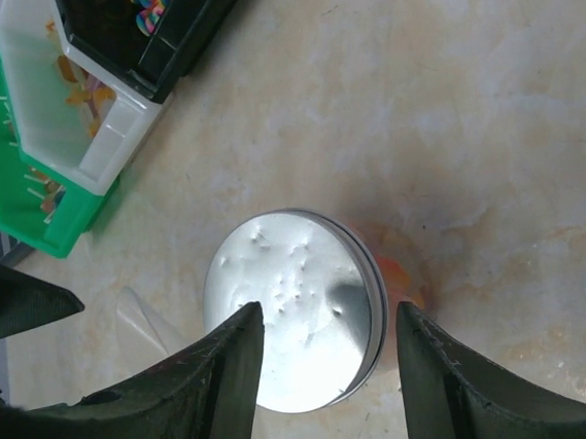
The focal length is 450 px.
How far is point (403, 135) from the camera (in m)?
0.223
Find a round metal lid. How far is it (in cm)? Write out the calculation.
Pixel: (291, 262)
Endpoints: (242, 224), (354, 389)
Span in the image = √((354 − 242)² + (389 − 224)²) = 199 px
Physical span ≈ 8.1 cm
Distance = focal length × physical span / span in the image = 450 × 8.1 / 199 = 18.3 cm
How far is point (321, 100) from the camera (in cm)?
25.8
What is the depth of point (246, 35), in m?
0.299
